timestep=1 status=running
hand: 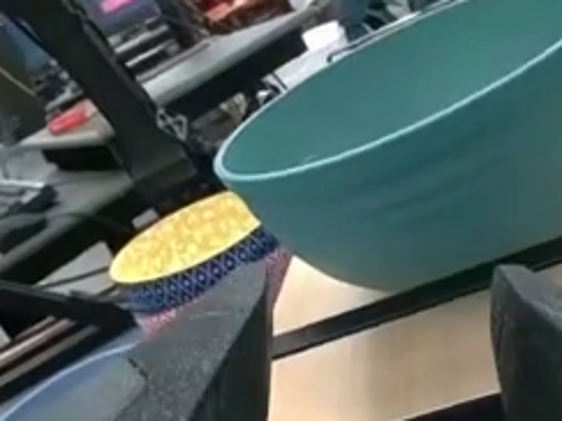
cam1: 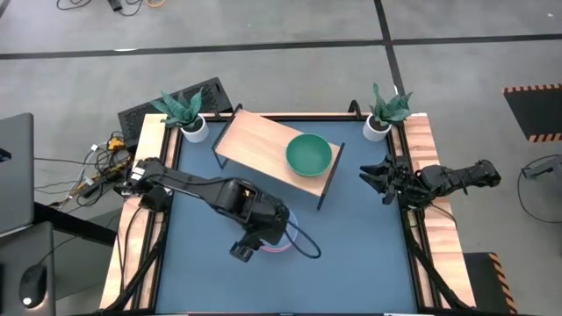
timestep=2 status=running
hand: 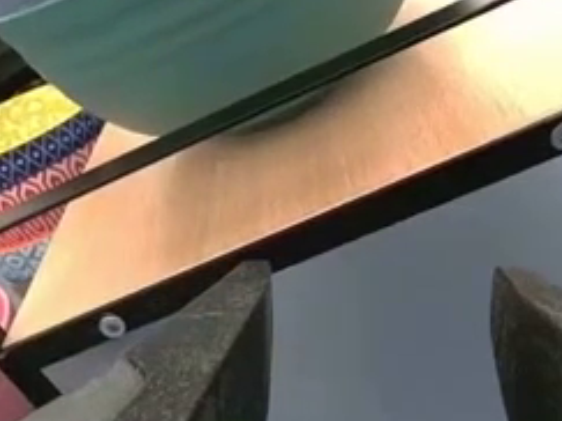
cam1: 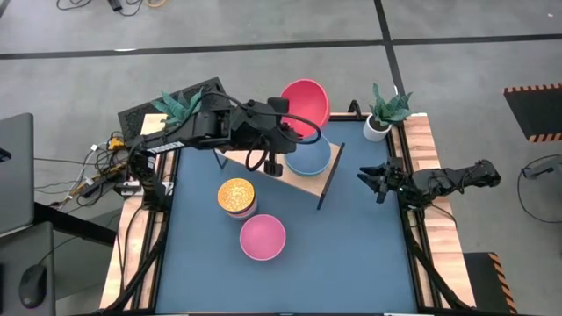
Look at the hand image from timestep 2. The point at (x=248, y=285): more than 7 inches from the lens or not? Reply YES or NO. NO
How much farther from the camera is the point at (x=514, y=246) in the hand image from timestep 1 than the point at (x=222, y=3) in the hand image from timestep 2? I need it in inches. 1.4 inches
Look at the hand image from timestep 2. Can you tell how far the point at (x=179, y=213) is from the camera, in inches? 9.6 inches
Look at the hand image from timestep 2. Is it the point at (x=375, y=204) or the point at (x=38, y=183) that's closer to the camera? the point at (x=375, y=204)
